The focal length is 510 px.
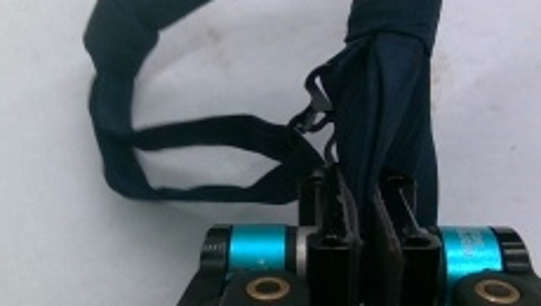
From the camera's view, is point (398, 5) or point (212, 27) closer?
point (398, 5)

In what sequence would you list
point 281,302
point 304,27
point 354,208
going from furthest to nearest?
point 304,27
point 354,208
point 281,302

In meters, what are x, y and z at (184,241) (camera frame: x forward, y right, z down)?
(0.146, -0.024, 0.025)

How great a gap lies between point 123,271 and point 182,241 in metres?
0.018

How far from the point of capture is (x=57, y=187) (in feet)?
0.517

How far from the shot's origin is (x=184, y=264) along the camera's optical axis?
143 millimetres

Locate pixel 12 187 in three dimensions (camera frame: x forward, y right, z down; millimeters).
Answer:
(159, -78, 11)

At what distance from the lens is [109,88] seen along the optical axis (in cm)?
16.4

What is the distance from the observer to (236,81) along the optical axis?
0.169 metres

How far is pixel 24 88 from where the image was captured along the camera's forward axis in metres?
0.175

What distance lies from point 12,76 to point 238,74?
7.6 cm

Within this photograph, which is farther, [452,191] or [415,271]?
[452,191]

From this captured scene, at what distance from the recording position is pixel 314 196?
0.099 metres

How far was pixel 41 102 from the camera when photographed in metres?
0.172

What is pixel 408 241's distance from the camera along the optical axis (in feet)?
0.259

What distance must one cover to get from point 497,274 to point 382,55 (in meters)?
0.046

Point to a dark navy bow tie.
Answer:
[386,78]

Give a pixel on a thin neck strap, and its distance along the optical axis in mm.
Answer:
[147, 132], 163 mm

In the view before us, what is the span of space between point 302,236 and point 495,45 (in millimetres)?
119
